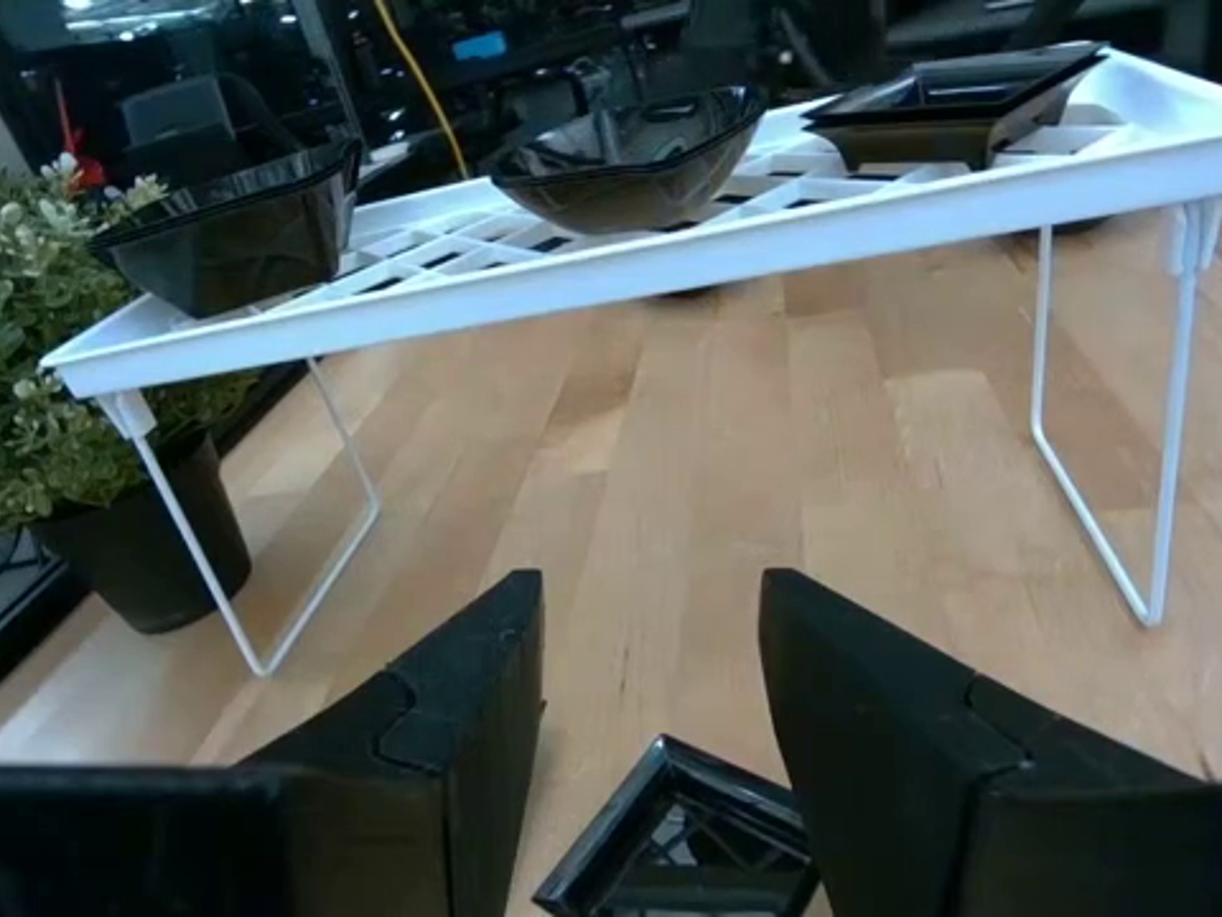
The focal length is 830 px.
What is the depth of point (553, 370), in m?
0.56
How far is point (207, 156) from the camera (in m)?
2.32
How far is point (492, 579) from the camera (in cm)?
37.2
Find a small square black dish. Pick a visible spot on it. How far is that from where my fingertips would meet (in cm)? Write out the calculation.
Where the fingertips would meet: at (651, 611), depth ~ 11.0 cm
Small square black dish: at (238, 240), depth ~ 27.3 cm
Ahead = object depth - fingertip depth = 27.3 - 11.0 = 16.3 cm
Right of the fingertips ~ -12.2 cm
Down from the fingertips ~ -9.4 cm
Total distance = sqrt(ahead**2 + right**2 + down**2) = sqrt(16.3**2 + (-12.2)**2 + (-9.4)**2) = 22.4 cm
